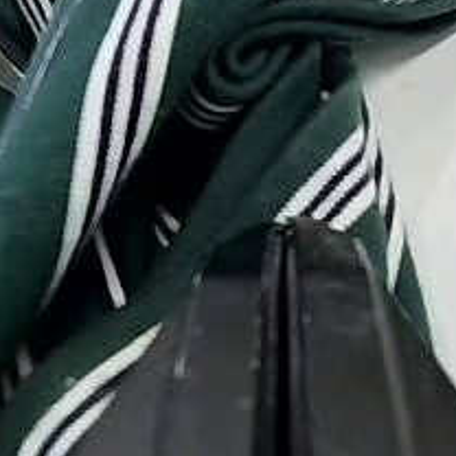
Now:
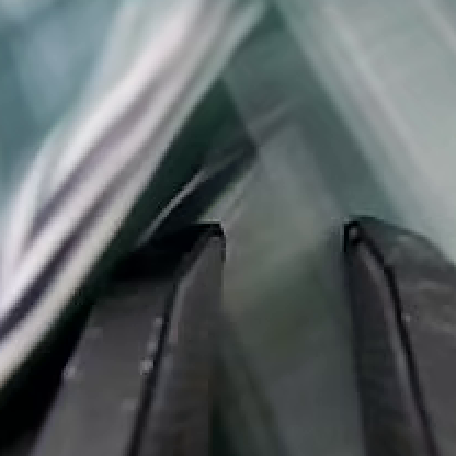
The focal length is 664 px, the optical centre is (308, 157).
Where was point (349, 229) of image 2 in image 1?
on the gripper
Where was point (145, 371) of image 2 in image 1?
on the gripper
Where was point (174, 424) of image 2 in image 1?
on the gripper
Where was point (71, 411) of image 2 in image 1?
on the gripper
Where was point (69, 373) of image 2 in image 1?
on the gripper
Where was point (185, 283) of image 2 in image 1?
on the gripper
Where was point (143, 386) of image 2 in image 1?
on the gripper
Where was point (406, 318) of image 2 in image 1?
on the gripper
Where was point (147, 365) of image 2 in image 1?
on the gripper
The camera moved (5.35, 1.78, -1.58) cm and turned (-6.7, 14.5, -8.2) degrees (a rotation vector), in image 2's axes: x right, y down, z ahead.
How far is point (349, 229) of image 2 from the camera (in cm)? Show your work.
Same point in image 1: it moves with the camera, so can't triangulate
Estimated depth ≈ 10.0 cm
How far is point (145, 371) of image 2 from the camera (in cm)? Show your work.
Same point in image 1: it moves with the camera, so can't triangulate
Estimated depth ≈ 6.3 cm
